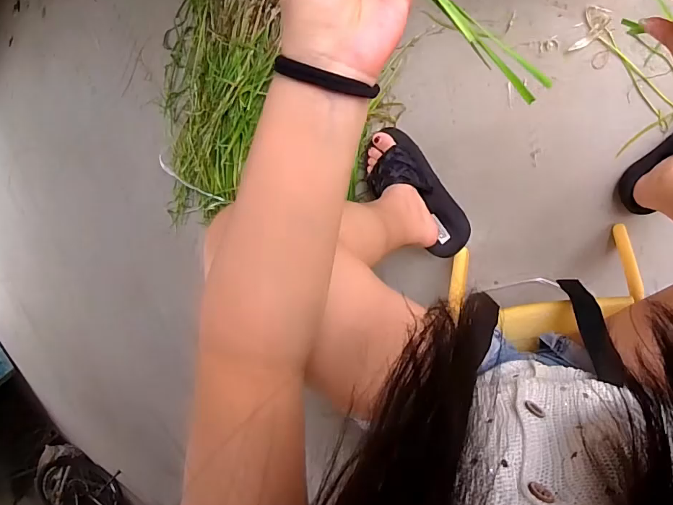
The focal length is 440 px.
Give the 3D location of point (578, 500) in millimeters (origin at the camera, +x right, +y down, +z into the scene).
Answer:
(120, 148, 197)

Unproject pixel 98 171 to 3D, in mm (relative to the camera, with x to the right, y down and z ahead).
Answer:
(-771, -204, 1235)

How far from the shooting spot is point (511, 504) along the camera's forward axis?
0.673ft

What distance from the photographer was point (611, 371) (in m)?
0.36

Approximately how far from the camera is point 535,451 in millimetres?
243

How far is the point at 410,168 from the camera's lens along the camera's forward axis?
2.310 ft

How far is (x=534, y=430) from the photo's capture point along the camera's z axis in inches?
10.22

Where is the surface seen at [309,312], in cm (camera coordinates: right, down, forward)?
(-1.9, 3.8, 28.4)

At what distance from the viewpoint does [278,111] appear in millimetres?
218

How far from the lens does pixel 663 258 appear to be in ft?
2.05

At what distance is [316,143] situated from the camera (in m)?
0.23

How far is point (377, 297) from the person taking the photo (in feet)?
1.38
